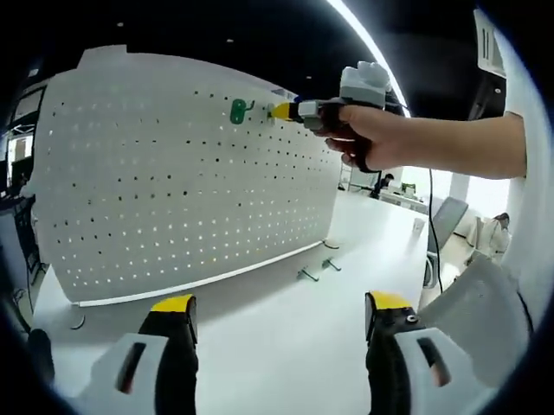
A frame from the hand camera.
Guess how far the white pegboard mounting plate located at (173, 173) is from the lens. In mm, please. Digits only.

230

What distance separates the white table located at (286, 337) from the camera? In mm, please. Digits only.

229

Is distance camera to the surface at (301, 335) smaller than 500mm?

Yes.

